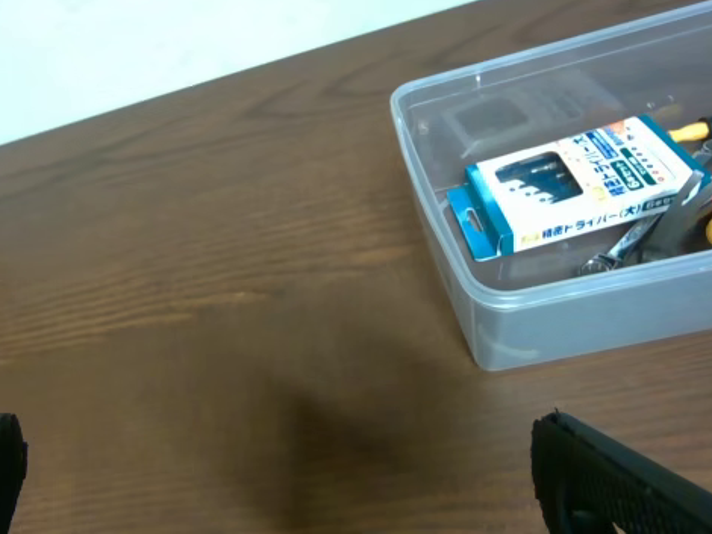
[request] does the gripper need to shift right to line up with the container near (677,65)
[reply] Yes
[request] The container near (677,65) is how far from the camera, in cm? A rough figure will do.
[reply] 34
